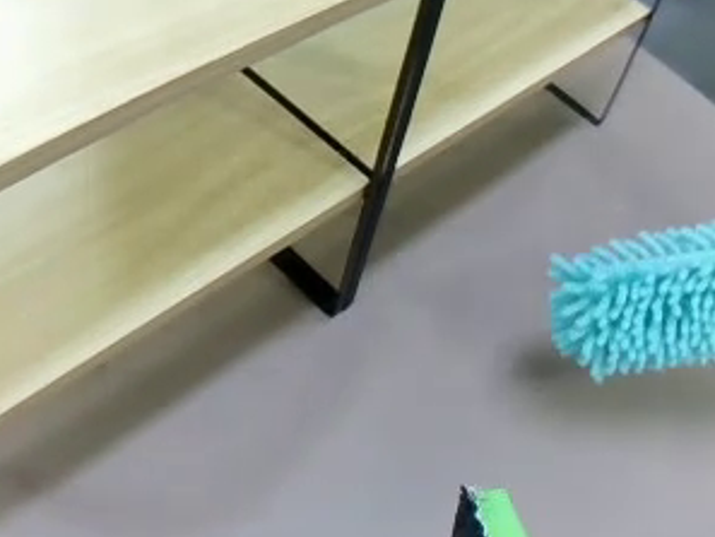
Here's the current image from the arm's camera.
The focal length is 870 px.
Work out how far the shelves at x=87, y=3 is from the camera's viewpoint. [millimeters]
About 386 mm.
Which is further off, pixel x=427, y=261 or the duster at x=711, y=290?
Pixel x=427, y=261.
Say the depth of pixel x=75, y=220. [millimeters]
About 533 mm.
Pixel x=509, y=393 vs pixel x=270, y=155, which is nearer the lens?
Pixel x=270, y=155.
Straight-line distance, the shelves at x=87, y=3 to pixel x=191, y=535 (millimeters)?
About 375 mm.
